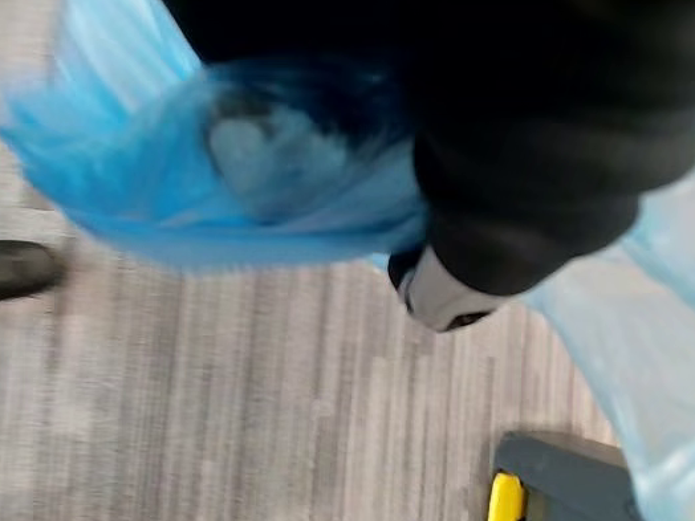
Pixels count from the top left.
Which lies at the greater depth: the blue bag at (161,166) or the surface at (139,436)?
That would be the surface at (139,436).

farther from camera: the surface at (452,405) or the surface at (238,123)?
The surface at (452,405) sits farther back.

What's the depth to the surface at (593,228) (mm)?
Looks like 61 mm.

